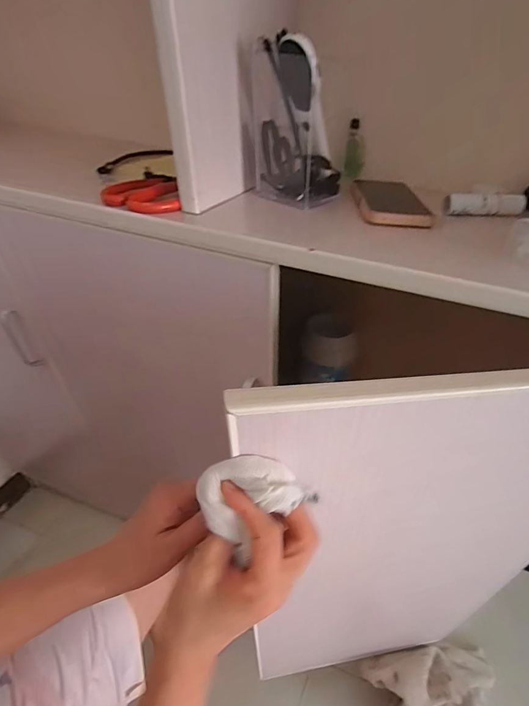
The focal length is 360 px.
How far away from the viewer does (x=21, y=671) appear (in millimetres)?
382

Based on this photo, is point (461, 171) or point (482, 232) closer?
point (482, 232)

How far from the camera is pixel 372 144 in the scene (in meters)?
0.621

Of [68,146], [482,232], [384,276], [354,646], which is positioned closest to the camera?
[384,276]

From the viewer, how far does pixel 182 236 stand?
1.351 feet

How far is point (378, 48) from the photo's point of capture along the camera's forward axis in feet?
1.652

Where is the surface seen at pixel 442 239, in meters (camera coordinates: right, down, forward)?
(0.231, -0.131, 0.464)

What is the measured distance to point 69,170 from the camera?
2.790ft

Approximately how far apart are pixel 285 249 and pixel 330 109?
27.8 cm

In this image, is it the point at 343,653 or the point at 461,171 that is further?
the point at 461,171

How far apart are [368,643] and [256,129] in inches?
32.62

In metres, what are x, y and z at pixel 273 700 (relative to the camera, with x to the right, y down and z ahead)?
(0.020, 0.732, 0.624)

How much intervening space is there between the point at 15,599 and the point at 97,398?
68.1cm

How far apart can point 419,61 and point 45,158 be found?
0.681 metres

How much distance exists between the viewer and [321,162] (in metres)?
0.469

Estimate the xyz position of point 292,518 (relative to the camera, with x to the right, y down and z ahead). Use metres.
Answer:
(0.022, 0.115, 0.225)

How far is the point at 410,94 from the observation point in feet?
1.885

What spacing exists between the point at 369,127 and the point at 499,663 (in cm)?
114.6

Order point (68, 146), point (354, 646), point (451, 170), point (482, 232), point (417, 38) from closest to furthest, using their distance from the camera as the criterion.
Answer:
point (482, 232), point (417, 38), point (354, 646), point (451, 170), point (68, 146)

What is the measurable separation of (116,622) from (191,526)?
319 millimetres

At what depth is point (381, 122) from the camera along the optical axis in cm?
59.7

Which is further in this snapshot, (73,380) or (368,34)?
(73,380)

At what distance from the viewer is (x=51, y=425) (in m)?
0.901
